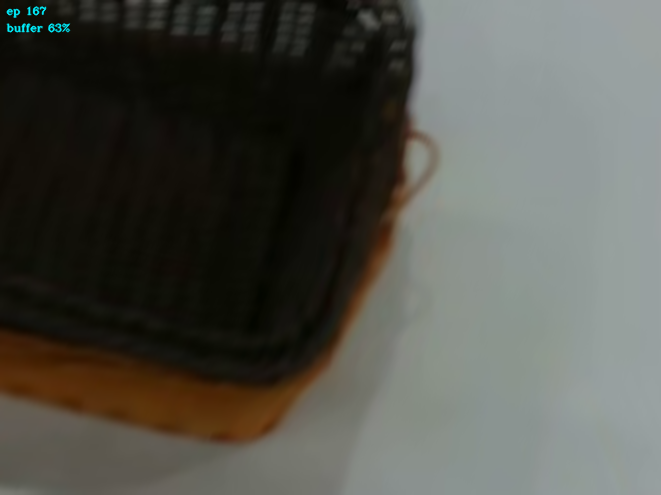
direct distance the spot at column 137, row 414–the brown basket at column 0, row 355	69 mm
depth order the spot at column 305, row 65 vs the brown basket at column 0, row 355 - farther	The spot at column 305, row 65
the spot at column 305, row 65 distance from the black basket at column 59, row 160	142 mm
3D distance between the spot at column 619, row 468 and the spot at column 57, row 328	280 mm
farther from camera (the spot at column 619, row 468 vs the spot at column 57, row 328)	The spot at column 619, row 468
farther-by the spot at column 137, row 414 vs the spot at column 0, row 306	87 mm
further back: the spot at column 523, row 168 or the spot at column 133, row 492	The spot at column 523, row 168
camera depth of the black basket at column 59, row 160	645 mm
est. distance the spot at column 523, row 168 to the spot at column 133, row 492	296 mm
